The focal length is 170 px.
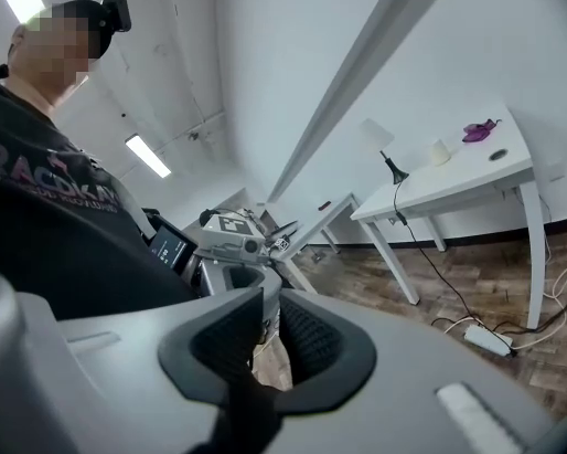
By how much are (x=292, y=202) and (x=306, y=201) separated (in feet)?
1.615

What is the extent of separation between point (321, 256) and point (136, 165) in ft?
12.140

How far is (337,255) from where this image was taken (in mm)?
2422

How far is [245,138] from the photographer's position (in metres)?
2.438

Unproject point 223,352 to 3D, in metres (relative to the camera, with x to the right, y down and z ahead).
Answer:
(-0.029, 0.065, 0.073)

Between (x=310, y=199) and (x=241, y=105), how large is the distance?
164.6 centimetres

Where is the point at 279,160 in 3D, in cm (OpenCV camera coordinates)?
(-4.4, -85.4, 203.9)

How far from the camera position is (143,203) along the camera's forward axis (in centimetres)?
319.6

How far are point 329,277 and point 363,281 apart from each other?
0.571m

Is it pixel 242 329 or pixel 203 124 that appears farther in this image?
pixel 203 124

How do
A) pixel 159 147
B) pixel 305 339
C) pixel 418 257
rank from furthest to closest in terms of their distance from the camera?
pixel 159 147, pixel 418 257, pixel 305 339

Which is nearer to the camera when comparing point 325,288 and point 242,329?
point 242,329

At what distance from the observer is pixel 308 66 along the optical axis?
2.701ft

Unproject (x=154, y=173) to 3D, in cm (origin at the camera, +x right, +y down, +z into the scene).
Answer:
(-269.9, -105.8, 281.1)

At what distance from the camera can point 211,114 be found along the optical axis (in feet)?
7.369

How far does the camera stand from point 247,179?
12.637 feet

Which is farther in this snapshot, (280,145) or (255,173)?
(255,173)

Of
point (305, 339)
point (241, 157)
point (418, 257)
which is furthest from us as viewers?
point (241, 157)

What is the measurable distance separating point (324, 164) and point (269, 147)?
82.3 centimetres

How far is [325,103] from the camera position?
41.14 inches

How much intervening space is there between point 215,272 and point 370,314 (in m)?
0.152

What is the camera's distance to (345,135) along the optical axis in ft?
3.919

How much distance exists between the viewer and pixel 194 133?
2.174m
